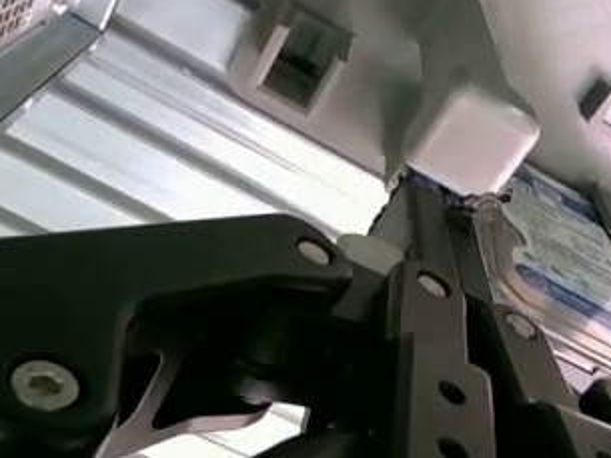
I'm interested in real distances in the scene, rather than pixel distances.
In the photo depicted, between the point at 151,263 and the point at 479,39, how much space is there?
188 millimetres

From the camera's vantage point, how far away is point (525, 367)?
0.112 metres

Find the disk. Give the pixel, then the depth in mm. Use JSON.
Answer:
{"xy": [583, 269], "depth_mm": 286}

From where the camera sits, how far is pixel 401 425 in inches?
3.25

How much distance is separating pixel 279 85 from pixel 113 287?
238 millimetres

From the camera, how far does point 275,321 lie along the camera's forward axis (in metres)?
0.109

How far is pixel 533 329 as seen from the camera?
0.126 metres

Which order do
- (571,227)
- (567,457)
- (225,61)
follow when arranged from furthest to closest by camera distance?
(225,61) → (571,227) → (567,457)

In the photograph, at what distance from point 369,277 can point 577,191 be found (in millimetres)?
263

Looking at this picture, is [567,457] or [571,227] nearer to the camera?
[567,457]

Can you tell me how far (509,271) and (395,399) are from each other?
176mm

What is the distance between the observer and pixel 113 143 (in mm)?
384

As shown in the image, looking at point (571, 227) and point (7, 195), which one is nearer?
point (571, 227)

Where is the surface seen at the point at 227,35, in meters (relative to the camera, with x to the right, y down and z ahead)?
(-0.033, -0.084, 0.353)

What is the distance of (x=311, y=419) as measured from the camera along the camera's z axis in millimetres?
109

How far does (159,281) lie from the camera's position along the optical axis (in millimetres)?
95

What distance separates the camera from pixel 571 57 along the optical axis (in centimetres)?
33.4

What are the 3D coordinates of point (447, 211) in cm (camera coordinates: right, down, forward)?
(2.8, -0.3, 15.5)
